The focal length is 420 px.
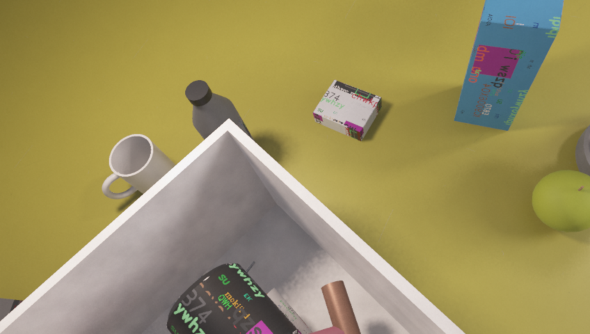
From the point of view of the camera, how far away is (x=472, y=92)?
0.554 meters

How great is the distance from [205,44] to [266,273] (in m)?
0.454

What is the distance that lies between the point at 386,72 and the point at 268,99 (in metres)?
0.201

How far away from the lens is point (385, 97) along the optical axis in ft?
2.190

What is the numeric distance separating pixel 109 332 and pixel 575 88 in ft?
2.358

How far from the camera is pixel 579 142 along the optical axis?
558 millimetres

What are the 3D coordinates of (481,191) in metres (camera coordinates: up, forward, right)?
(-0.034, 0.574, 0.255)

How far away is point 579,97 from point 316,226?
0.448m

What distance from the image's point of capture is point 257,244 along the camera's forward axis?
601mm

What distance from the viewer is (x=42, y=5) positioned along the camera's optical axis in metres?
0.947

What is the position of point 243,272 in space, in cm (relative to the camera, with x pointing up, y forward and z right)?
(-10.3, 41.1, -5.0)

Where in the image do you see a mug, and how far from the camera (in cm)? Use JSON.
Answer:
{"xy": [133, 161], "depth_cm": 66.4}

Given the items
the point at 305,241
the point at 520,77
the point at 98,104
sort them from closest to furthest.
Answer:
the point at 520,77 → the point at 305,241 → the point at 98,104

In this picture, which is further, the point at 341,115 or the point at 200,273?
the point at 341,115

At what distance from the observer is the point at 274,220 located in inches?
24.09

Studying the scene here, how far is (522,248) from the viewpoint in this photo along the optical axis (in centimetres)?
53.3

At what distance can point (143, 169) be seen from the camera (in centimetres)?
59.6

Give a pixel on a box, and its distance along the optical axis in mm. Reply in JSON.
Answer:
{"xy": [348, 110], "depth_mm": 637}

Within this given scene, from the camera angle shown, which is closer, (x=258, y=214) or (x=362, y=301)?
(x=362, y=301)
